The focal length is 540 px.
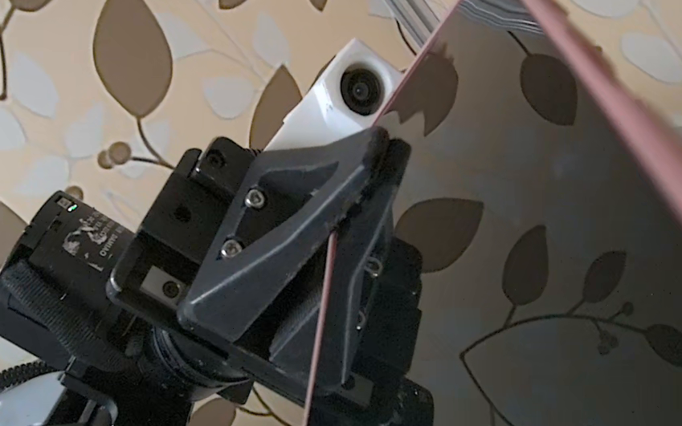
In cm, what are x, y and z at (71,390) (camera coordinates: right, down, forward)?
(-14.9, 9.2, 28.6)

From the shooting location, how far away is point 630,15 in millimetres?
567

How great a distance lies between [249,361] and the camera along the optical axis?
0.660 feet

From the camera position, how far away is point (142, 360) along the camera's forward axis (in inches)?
10.33

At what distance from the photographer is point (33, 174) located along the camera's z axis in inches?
25.27

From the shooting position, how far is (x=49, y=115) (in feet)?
2.119

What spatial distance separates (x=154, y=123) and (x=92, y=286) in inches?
18.64

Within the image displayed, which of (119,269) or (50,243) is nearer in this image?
(119,269)

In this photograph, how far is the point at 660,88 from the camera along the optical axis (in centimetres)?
60.2

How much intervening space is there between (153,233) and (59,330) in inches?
3.46

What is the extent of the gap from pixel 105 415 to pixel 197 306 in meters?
0.127

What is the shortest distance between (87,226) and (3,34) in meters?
0.490

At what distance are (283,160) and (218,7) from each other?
58.9 cm

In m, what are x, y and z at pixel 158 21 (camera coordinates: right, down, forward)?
(-0.234, -0.227, 0.689)

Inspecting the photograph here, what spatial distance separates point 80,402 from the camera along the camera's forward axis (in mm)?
284

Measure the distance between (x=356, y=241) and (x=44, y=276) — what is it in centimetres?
18.2

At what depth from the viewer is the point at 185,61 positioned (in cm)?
70.3

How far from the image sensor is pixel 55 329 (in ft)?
0.822

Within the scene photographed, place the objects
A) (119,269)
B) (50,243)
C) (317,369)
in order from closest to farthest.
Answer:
(317,369) → (119,269) → (50,243)

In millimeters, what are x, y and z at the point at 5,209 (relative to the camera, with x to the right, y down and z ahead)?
(-406, -3, 631)

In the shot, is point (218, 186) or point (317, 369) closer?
point (317, 369)

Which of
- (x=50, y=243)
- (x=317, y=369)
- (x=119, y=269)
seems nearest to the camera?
(x=317, y=369)
